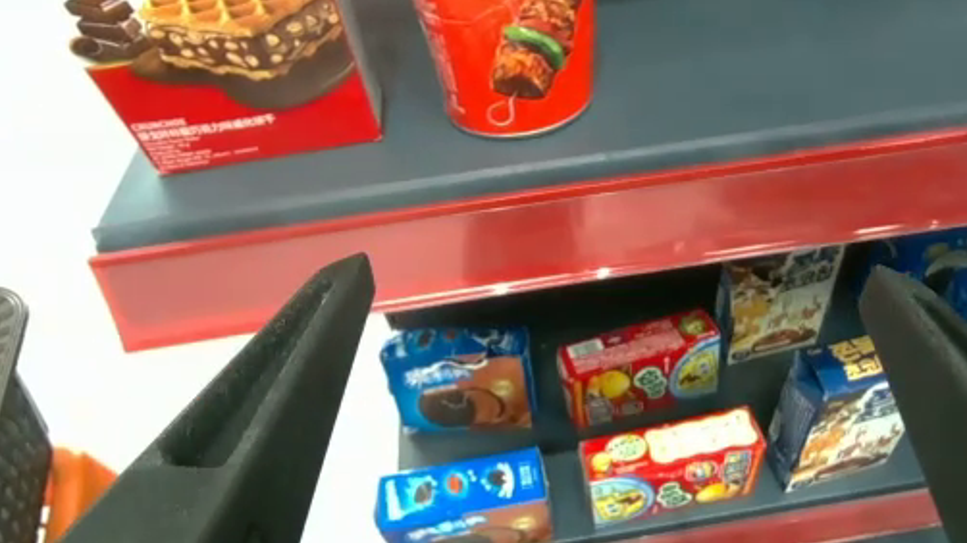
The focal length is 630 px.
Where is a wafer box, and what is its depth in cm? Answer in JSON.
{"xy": [216, 45], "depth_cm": 23.1}
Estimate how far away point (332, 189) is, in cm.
25.2
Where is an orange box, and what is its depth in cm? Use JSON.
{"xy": [671, 466], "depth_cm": 52.4}
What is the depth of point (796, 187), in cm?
25.9
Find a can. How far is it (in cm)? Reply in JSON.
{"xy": [509, 14], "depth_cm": 23.1}
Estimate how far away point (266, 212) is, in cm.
24.9
